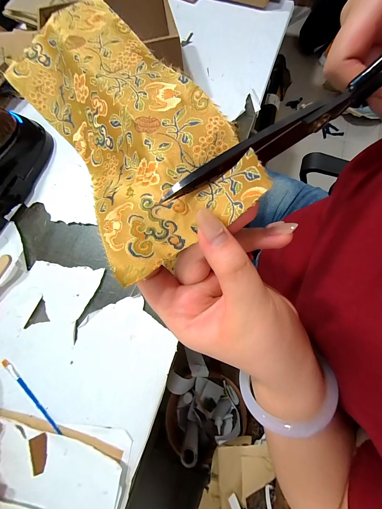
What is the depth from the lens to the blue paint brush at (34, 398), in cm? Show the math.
Edges: (3, 359), (61, 434)
True size across the line of sight ~ 14.3 cm
Size in the image = sqrt((61 - 3)**2 + (434 - 359)**2) = 95 px
Focal length ~ 210 px
Depth = focal length * true size / size in the image = 210 * 14.3 / 95 = 31.6 cm
